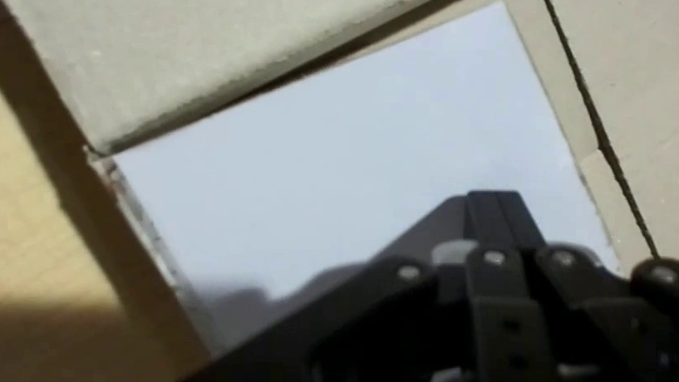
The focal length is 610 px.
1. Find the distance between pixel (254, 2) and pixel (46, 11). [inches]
2.6 inches
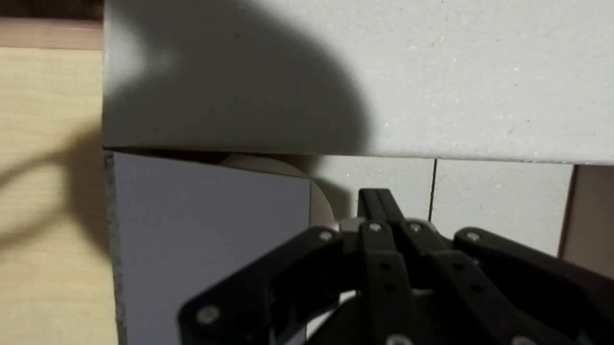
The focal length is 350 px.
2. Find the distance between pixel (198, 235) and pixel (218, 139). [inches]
2.6 inches
